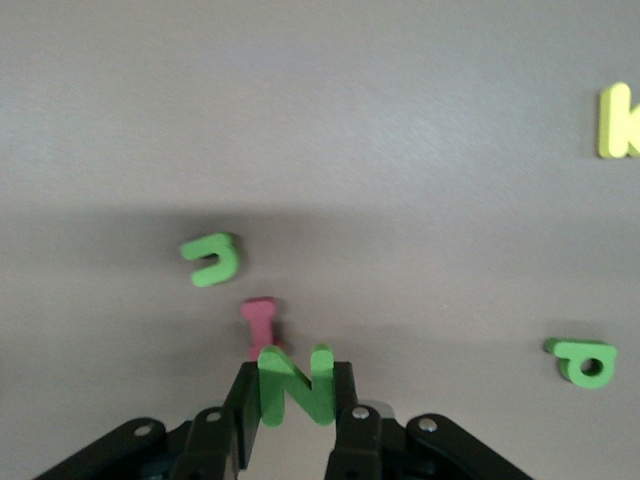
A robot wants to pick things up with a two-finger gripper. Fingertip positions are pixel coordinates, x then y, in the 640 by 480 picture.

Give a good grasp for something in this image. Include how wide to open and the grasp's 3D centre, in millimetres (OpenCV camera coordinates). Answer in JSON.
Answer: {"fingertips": [[569, 402], [582, 319]], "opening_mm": 47, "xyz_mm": [134, 63, 202]}

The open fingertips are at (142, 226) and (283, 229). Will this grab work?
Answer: No

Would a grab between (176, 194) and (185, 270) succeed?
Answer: No

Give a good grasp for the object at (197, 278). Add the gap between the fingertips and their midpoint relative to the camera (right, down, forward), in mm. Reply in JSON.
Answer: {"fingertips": [[171, 269], [257, 245]], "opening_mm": 46, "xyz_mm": [-54, 8, 195]}

